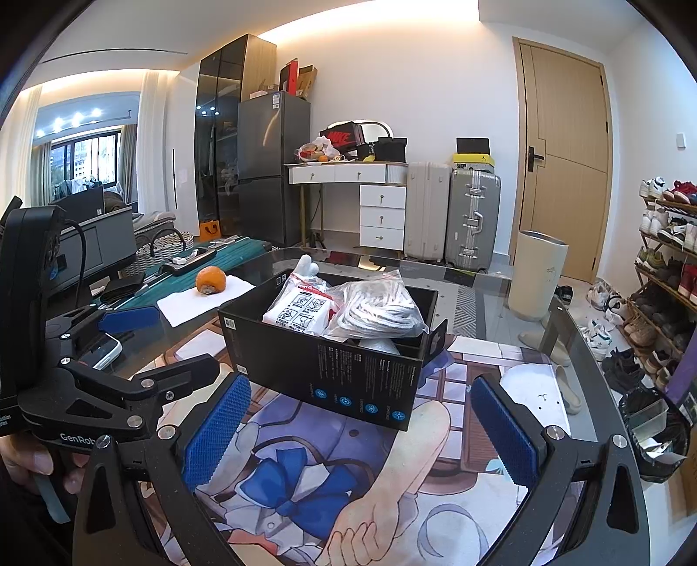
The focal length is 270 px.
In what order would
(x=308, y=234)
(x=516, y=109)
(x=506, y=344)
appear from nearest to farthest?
(x=506, y=344)
(x=516, y=109)
(x=308, y=234)

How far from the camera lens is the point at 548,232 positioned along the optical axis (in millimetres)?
1833

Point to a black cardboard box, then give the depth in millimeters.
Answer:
[348, 375], 186 millimeters

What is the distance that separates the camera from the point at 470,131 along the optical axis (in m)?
1.723

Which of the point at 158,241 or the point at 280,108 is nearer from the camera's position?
the point at 158,241

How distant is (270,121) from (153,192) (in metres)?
1.995

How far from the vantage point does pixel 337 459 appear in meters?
0.169

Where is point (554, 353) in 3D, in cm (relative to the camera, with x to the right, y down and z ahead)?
(25.7, 6.8, 28.3)

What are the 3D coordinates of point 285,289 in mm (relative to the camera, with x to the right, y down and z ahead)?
(-76, -12, 257)

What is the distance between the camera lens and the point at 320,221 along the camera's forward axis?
251.6 cm

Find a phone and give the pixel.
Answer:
[105,348]

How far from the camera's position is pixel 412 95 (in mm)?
1732

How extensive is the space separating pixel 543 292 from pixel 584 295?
1895 millimetres

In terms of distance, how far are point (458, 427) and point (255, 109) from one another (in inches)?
101.80

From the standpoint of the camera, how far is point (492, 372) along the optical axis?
0.256 m

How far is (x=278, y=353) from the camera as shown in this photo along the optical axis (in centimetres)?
20.3

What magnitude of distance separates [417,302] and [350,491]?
0.189 m

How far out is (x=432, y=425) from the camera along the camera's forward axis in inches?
7.83

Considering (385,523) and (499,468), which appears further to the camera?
(499,468)
